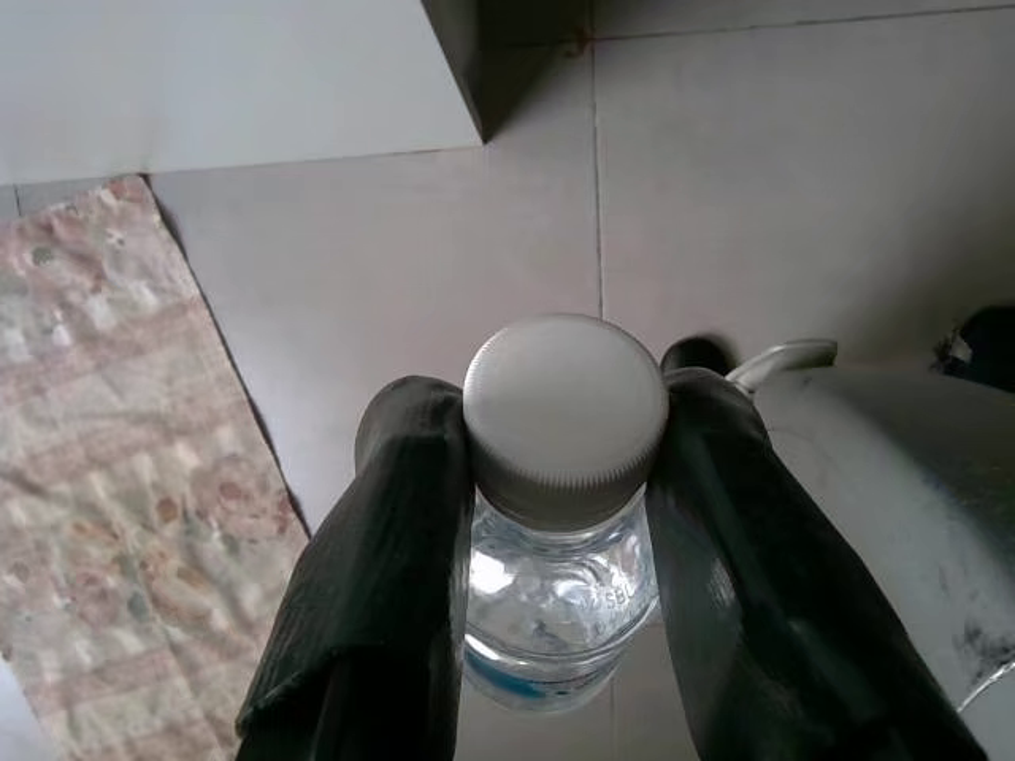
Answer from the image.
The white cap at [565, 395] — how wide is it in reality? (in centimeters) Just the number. 2.5
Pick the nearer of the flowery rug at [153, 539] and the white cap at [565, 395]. white cap
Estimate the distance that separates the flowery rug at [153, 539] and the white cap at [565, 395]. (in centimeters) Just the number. 77.8
